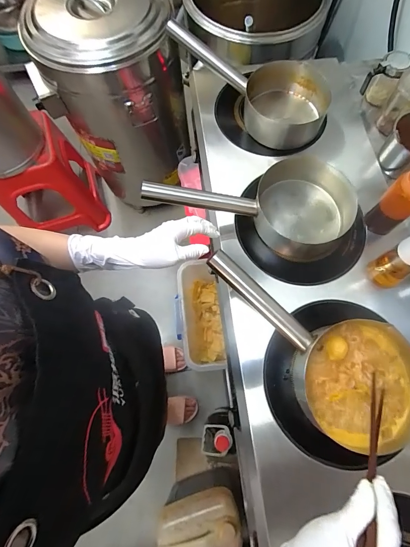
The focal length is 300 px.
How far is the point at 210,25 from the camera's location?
839mm

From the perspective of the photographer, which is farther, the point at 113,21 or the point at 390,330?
the point at 113,21

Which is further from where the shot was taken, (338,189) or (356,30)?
(356,30)

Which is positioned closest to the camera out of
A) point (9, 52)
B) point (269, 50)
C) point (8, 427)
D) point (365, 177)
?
point (8, 427)

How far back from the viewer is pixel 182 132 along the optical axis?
1.306m

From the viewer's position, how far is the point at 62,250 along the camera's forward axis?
0.445 m

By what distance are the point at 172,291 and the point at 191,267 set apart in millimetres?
521

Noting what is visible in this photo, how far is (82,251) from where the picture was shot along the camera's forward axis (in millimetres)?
442

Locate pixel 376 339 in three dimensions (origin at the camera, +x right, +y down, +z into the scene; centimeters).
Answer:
(31.8, 12.2, 54.9)

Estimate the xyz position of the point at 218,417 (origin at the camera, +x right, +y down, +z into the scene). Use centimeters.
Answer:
(4.8, 48.0, 103.9)

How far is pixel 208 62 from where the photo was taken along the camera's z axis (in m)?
0.717

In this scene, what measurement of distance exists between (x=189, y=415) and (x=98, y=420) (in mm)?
1047

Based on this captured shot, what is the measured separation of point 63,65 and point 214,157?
48.2 cm

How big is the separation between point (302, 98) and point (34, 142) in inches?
37.09

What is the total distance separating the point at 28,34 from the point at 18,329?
982mm

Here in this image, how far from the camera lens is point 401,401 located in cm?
51.7

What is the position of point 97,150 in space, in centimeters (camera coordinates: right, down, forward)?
(-39.6, -45.7, 112.6)

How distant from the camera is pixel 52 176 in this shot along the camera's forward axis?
1218 millimetres

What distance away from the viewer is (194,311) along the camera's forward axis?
1030 millimetres

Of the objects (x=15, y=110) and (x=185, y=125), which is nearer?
(x=15, y=110)

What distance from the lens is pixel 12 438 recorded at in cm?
22.4

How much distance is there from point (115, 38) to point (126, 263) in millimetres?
744

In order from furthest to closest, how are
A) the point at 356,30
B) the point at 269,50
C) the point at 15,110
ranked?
the point at 356,30 → the point at 15,110 → the point at 269,50
